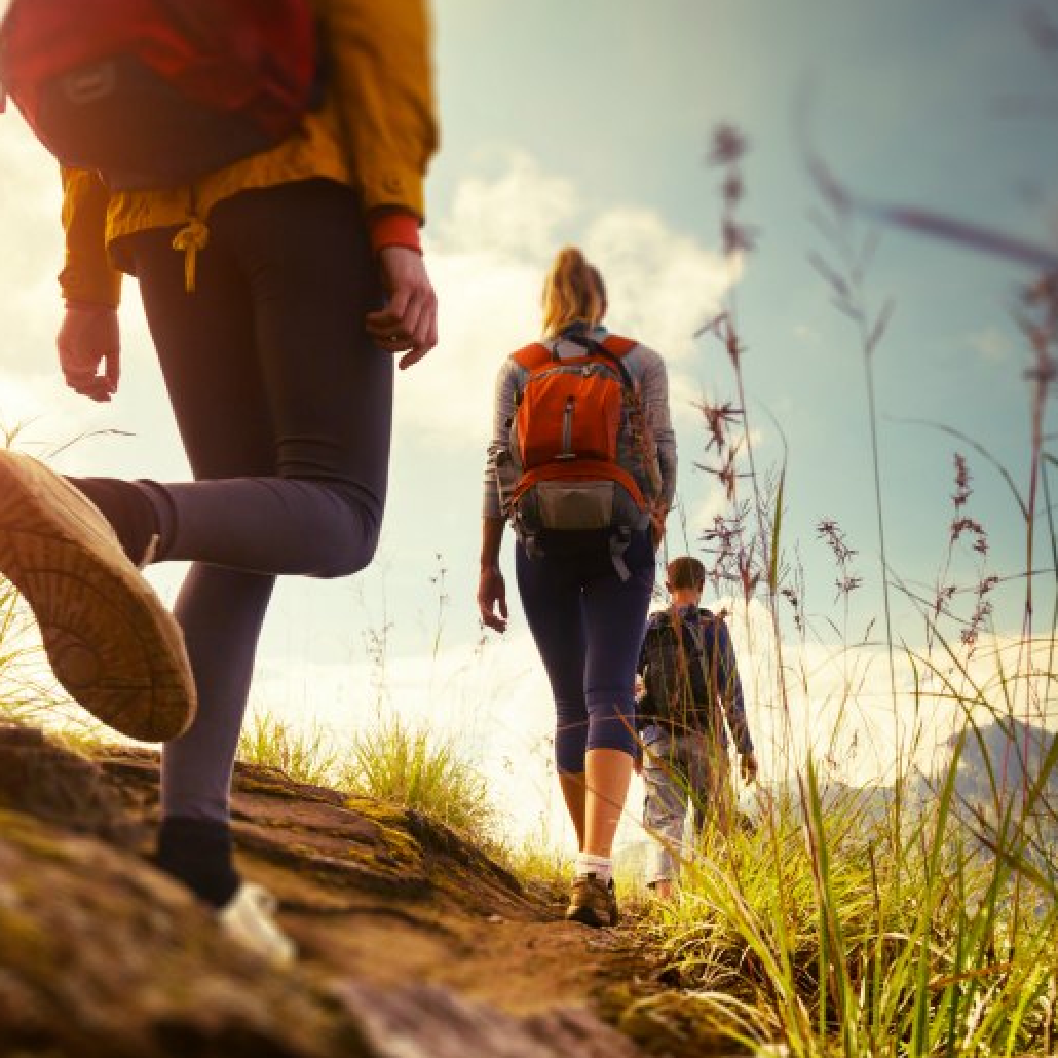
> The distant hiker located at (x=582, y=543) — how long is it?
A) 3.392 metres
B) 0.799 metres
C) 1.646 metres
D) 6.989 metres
C) 1.646 metres
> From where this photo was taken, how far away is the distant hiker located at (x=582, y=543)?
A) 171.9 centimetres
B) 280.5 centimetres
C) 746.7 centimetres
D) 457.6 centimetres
B) 280.5 centimetres
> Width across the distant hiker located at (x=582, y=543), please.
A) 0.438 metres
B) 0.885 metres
A) 0.438 metres
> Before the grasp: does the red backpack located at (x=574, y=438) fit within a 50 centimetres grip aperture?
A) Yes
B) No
A) Yes
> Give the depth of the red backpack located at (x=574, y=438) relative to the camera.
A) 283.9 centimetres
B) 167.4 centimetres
A) 283.9 centimetres
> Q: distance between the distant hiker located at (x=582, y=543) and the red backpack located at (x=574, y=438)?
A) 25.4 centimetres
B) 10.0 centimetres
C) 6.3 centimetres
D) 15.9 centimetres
A) 25.4 centimetres
